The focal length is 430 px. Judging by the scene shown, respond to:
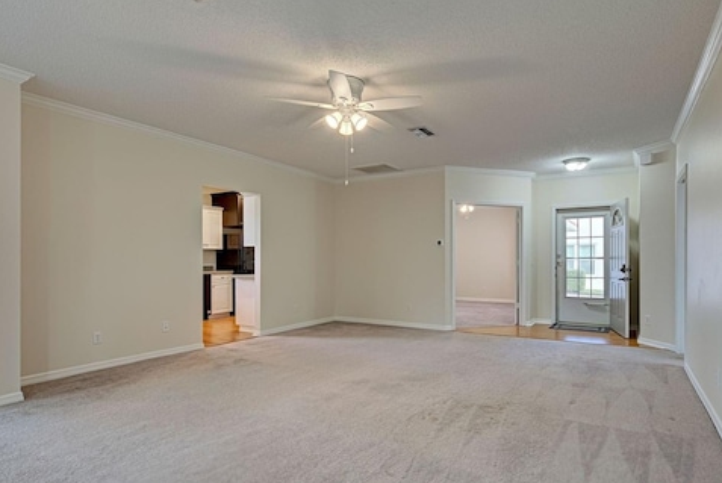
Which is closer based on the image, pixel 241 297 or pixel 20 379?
pixel 20 379

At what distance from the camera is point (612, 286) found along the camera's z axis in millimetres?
6502

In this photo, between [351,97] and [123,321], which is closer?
[351,97]

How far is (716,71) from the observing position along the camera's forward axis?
9.22ft

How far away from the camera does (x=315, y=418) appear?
10.2ft

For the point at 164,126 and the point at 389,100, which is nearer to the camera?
the point at 389,100

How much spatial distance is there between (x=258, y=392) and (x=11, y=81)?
320cm

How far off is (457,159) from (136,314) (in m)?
4.65

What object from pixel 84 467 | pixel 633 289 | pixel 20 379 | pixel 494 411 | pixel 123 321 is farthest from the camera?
pixel 633 289

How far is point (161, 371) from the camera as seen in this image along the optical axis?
4579mm

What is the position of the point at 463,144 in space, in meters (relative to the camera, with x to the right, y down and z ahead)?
(1.35, -1.23, 5.56)

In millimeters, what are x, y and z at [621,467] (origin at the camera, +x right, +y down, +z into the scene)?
(1445, 1250, 2190)

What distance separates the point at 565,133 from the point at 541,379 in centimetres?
285

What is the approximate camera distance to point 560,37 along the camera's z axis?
9.42 ft

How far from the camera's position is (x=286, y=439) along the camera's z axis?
9.03 feet

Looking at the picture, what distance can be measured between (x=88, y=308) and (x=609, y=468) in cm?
486

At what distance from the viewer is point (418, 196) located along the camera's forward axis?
724cm

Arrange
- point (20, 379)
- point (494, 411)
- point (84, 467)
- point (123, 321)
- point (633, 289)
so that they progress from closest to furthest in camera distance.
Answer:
point (84, 467)
point (494, 411)
point (20, 379)
point (123, 321)
point (633, 289)

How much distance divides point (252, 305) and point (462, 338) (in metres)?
3.30

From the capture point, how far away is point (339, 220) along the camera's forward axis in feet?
26.7

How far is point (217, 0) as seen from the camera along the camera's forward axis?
269 centimetres

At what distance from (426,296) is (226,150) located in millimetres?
3692

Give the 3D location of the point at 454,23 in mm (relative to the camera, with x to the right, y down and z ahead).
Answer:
(603, -1357, 2770)
